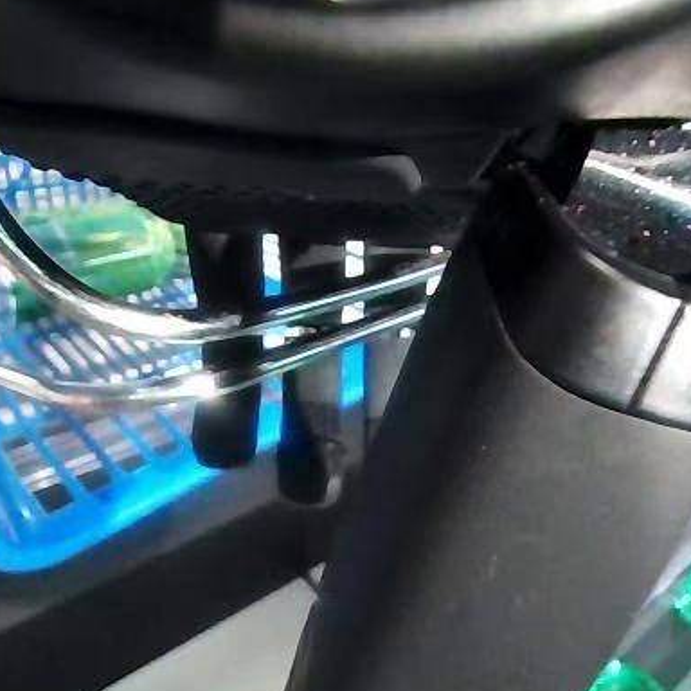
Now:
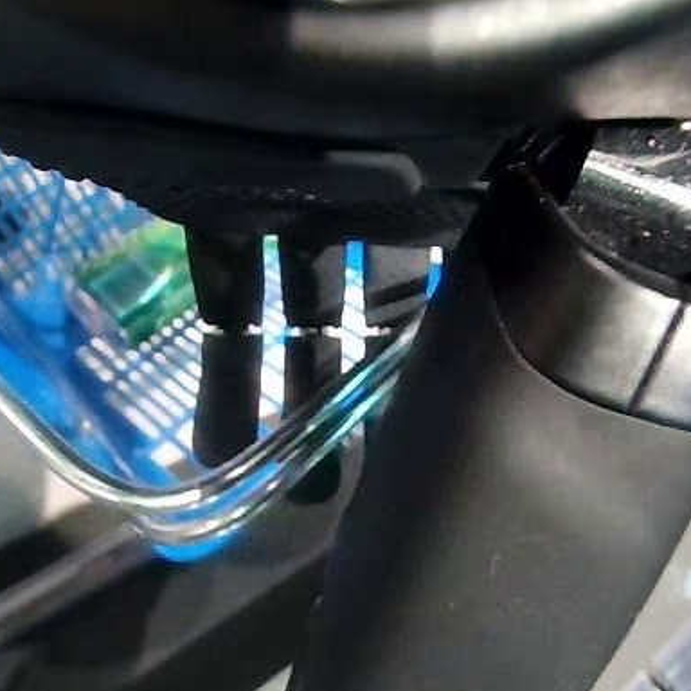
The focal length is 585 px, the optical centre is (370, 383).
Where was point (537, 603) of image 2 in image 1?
moved
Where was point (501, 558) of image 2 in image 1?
moved
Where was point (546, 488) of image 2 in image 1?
moved
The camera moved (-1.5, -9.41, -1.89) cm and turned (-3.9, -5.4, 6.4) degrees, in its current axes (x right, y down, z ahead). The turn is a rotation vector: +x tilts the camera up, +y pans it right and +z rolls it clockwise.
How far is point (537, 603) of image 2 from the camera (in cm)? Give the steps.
Same point in image 1: it moved, so can't triangulate
Depth ≈ 8.4 cm
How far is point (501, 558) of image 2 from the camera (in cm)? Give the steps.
Same point in image 1: it moved, so can't triangulate
Depth ≈ 8.3 cm
